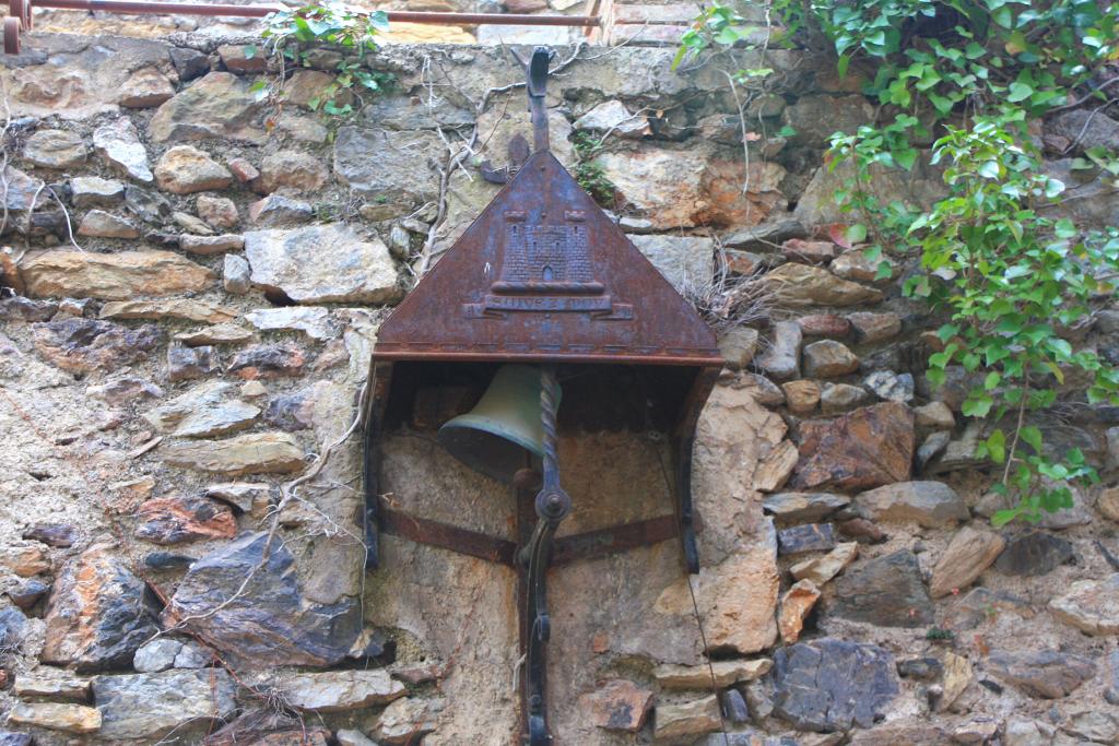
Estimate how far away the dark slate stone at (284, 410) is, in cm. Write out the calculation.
Edges: (263, 411), (312, 411)
Real span ≈ 10.2 cm
Apparent span = 312 - 263 = 49 px
Focal length ≈ 1280 px
Depth = focal length × real span / apparent span = 1280 × 10.2 / 49 = 266.4 cm
